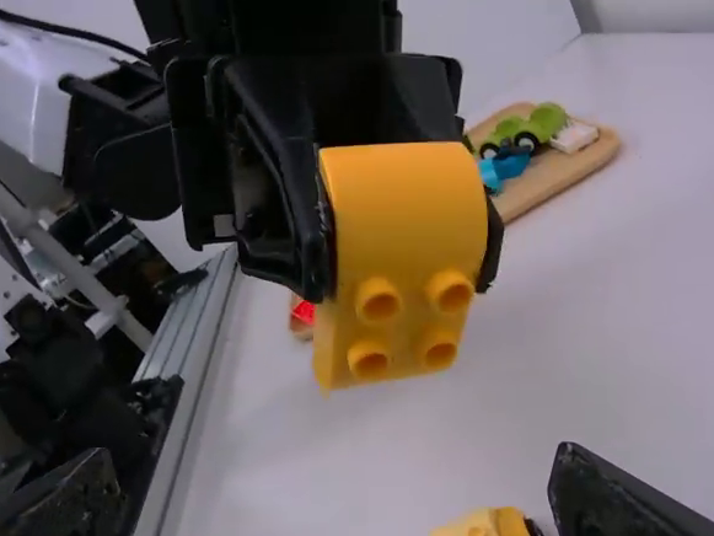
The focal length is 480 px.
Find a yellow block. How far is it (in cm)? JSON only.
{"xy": [409, 210], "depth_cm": 9.2}
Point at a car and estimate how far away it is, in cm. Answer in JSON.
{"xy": [530, 133], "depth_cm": 51.0}
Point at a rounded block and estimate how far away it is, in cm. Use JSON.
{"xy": [380, 303], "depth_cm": 9.8}
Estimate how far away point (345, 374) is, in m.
0.11
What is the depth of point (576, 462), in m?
0.08
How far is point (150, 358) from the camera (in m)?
0.69
